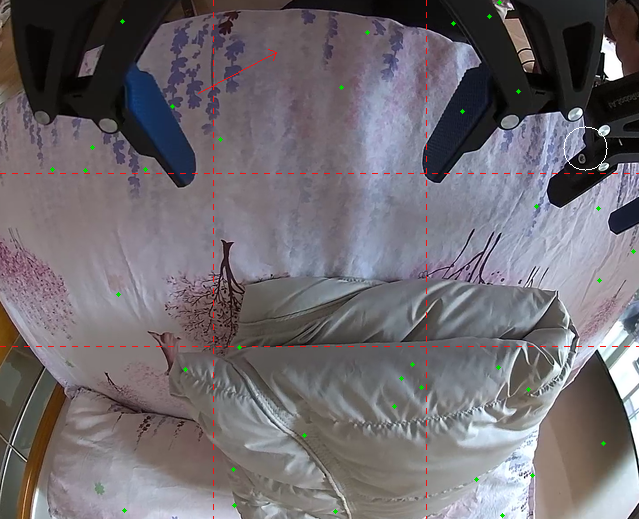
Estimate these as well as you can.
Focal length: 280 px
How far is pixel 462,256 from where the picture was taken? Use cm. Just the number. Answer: 19.4
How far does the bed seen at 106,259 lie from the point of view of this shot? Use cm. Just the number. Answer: 18.9
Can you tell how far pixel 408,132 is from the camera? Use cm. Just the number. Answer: 14.2
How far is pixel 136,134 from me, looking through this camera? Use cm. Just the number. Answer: 6.7
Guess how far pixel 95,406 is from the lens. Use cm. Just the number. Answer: 34.3
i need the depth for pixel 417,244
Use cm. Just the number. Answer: 18.8
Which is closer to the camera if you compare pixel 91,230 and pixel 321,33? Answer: pixel 321,33
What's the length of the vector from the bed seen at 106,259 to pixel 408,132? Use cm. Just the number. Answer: 25.5
